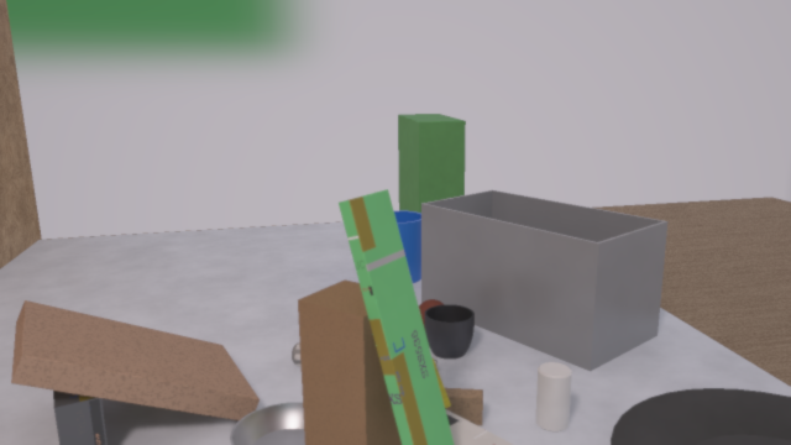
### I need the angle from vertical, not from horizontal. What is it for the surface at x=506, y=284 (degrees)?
0 degrees.

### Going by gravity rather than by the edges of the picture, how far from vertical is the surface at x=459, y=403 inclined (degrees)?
2 degrees.

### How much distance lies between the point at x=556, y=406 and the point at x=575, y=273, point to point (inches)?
6.2 inches.

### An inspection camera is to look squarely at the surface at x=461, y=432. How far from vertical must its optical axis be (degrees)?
0 degrees.

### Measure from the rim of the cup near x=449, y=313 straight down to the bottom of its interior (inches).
1.6 inches.

